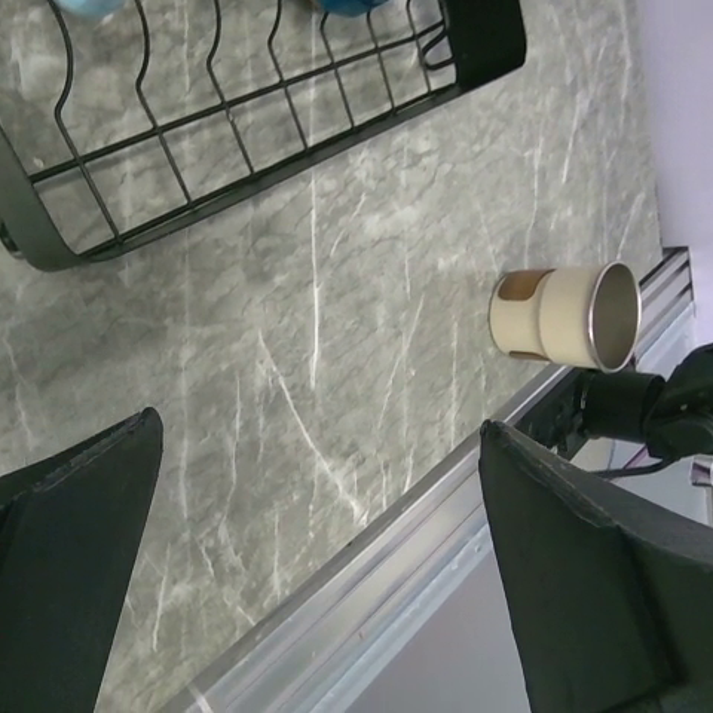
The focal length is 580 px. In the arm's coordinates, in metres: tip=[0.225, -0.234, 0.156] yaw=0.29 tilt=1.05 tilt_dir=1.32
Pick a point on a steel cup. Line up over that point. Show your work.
Steel cup: pixel (568, 315)
Spot straight below the gripper: (113, 386)
Gap right in the image ≈ 0.273 m
Gap up in the image ≈ 0.038 m
Image right, in the arm's axes = (cos(yaw), sin(yaw)) = (cos(0.29), sin(0.29)) = (0.958, 0.286)
Image up, in the arm's axes = (-sin(yaw), cos(yaw)) = (-0.286, 0.958)
Move = gap right · image right + gap up · image up = 0.273 · (0.958, 0.286) + 0.038 · (-0.286, 0.958) = (0.251, 0.114) m
Target = tip + move = (0.225, -0.234) + (0.251, 0.114) = (0.476, -0.120) m
Distance to move = √(0.251² + 0.114²) = 0.276 m
Lined up to begin with (within 0.02 m)? 0.276 ≥ 0.02, so no
